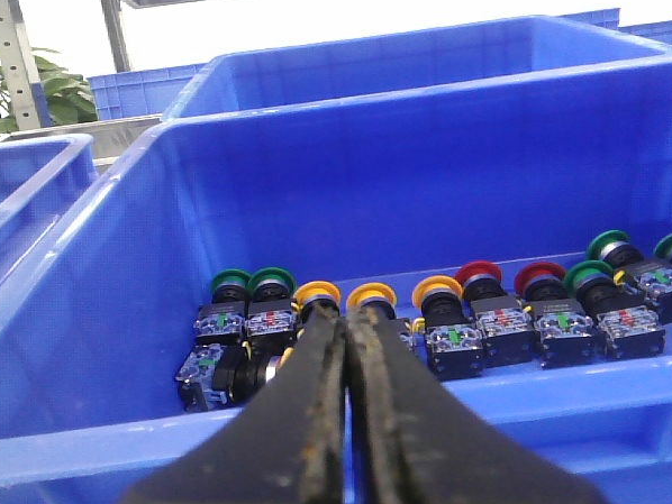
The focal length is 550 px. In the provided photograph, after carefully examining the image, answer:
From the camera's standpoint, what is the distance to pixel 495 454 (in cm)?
6.6

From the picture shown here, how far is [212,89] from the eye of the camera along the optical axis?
23.76 inches

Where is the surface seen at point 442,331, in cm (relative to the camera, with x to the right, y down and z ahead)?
(7.2, 5.4, 37.7)

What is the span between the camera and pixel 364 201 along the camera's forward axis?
17.67 inches

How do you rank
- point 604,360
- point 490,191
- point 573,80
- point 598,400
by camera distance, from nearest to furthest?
point 598,400
point 604,360
point 573,80
point 490,191

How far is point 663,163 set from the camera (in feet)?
1.452

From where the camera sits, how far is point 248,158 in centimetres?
42.7

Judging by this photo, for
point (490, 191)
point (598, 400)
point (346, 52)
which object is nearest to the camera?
point (598, 400)

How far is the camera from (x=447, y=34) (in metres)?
0.698

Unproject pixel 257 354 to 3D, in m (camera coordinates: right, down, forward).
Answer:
(-0.055, 0.072, 0.398)

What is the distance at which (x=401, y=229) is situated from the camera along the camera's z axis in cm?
46.3

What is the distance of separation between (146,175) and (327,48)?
41.7 centimetres

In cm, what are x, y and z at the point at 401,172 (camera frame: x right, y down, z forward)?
(5.3, -6.4, 43.7)

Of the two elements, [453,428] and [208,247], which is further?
[208,247]

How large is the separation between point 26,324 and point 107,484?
0.088 m

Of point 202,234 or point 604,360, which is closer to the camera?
point 604,360

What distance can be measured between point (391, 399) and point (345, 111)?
0.357m

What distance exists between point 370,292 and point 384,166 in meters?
0.101

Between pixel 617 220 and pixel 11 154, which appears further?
pixel 617 220

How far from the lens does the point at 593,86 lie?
0.410 meters

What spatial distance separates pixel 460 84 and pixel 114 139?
33.36 inches

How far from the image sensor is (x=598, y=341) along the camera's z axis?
1.198 ft

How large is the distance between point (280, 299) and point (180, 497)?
37.3cm
